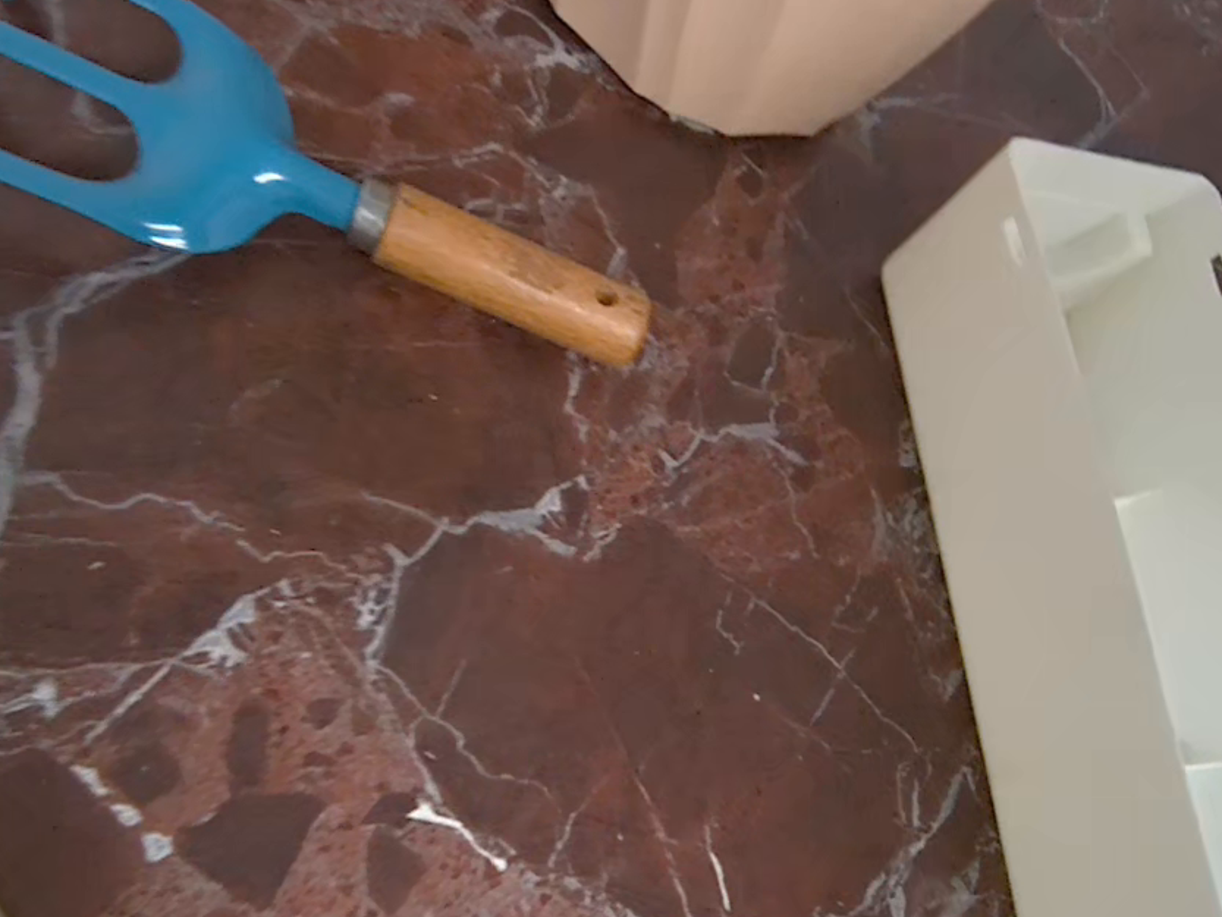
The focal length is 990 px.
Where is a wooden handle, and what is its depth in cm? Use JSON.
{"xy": [445, 250], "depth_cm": 27.0}
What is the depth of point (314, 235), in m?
0.282
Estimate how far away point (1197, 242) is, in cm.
32.4
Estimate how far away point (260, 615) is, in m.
0.244
